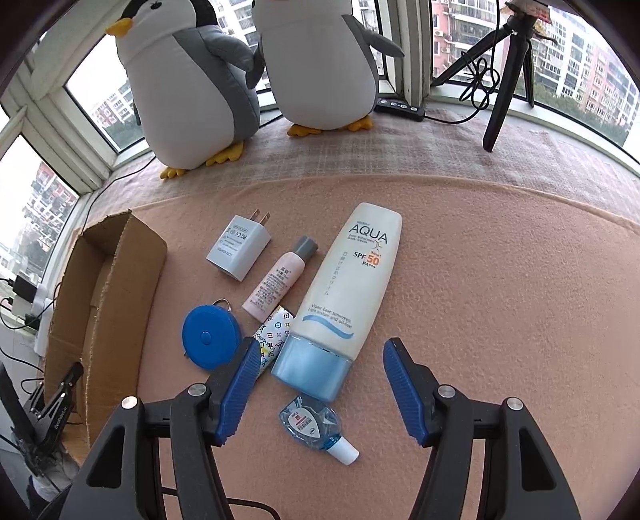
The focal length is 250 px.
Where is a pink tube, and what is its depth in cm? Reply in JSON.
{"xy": [279, 277], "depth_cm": 17.2}
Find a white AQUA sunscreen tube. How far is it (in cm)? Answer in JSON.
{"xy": [343, 288], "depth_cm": 14.9}
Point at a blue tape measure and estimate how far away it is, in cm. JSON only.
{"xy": [210, 336], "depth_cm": 16.5}
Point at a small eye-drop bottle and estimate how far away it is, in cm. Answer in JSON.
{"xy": [315, 430], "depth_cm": 12.8}
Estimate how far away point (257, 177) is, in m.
0.253
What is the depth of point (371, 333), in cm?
16.3
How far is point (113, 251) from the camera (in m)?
0.251
